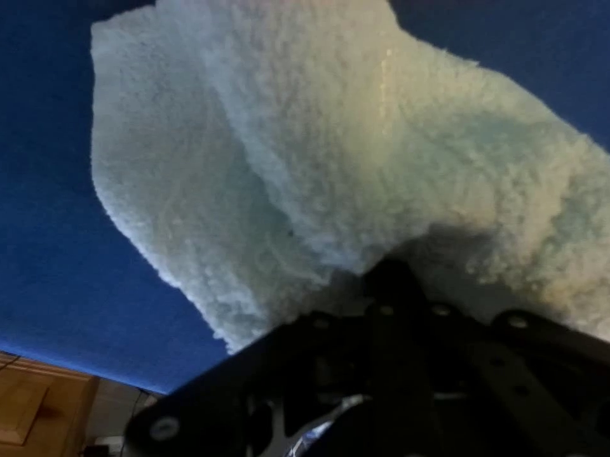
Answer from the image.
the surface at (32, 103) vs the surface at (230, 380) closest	surface at (230, 380)
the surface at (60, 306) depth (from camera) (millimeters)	222
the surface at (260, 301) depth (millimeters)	144
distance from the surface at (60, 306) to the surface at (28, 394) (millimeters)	1109
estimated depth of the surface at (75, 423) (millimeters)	1177
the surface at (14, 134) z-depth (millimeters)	184
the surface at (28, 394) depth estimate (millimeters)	1117
